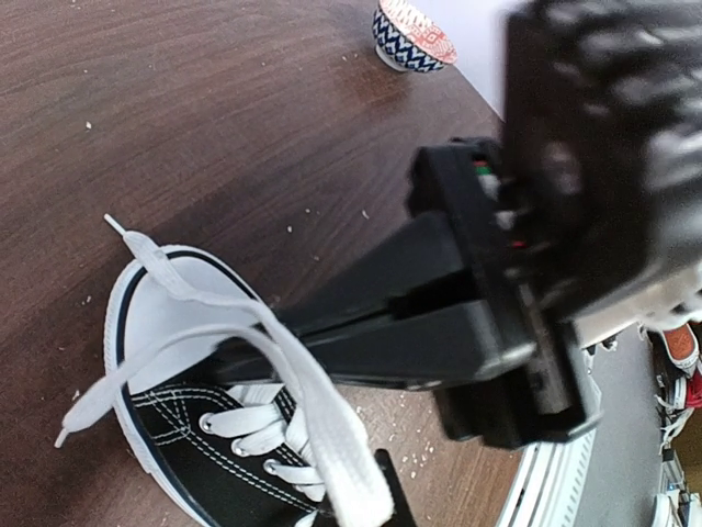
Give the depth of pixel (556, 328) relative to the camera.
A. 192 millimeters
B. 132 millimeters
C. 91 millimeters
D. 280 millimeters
C. 91 millimeters
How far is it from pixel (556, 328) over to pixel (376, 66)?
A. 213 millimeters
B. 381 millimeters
B. 381 millimeters
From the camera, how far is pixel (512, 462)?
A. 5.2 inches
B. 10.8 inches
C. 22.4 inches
B. 10.8 inches
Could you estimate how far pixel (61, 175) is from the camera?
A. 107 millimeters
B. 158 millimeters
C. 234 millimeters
B. 158 millimeters
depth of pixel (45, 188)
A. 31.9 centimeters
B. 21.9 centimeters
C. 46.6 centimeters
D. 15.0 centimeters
D. 15.0 centimeters
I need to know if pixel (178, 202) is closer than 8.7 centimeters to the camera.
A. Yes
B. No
B. No
